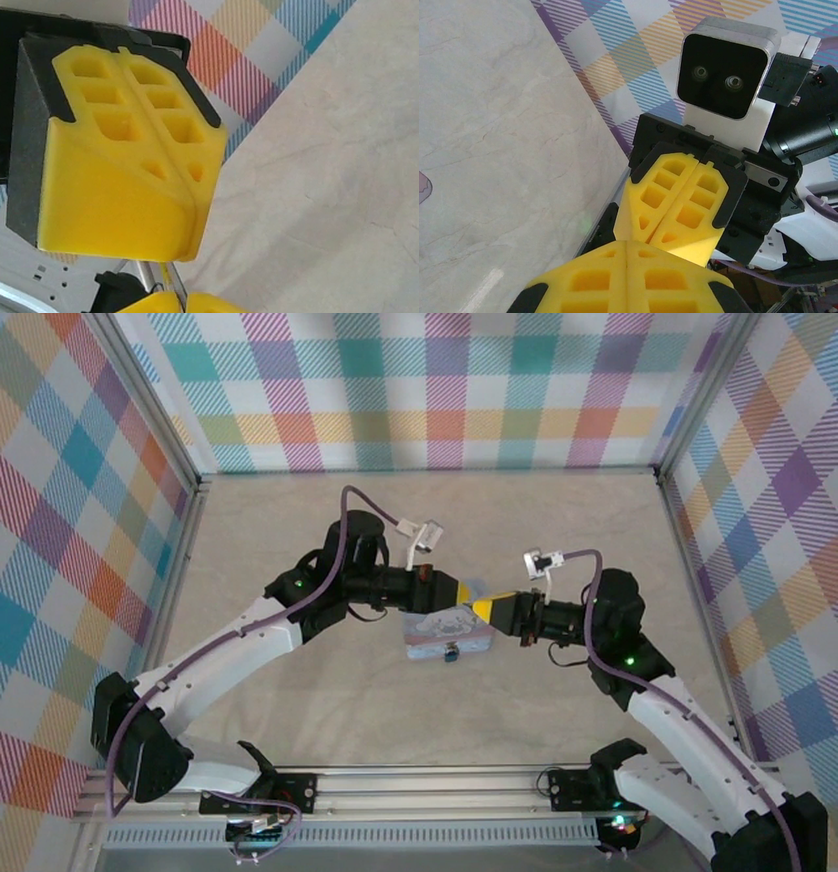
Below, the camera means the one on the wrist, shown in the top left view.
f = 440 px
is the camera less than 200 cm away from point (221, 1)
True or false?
true

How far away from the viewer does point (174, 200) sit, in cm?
9.4 cm

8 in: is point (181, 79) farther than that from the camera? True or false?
false

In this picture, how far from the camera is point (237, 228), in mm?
619 mm

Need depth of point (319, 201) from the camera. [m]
0.527 m

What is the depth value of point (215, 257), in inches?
24.4 in

